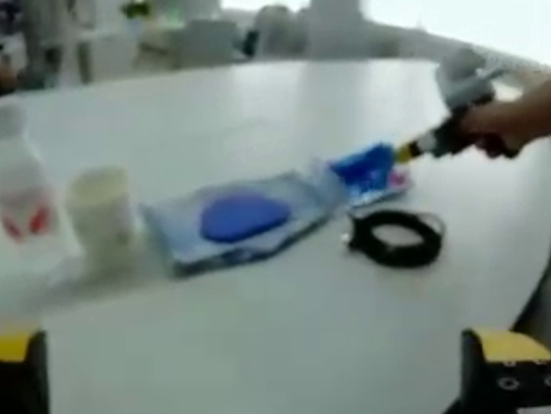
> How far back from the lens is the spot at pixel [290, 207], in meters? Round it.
It's about 0.44 m away.
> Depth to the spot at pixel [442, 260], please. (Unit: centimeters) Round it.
Close to 38 cm.
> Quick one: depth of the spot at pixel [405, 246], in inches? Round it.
Maybe 14 in.
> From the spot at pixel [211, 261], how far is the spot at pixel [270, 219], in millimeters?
I'd say 92 mm.
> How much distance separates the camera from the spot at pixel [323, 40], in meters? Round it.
Its depth is about 1.61 m.
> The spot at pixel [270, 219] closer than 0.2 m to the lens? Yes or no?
no
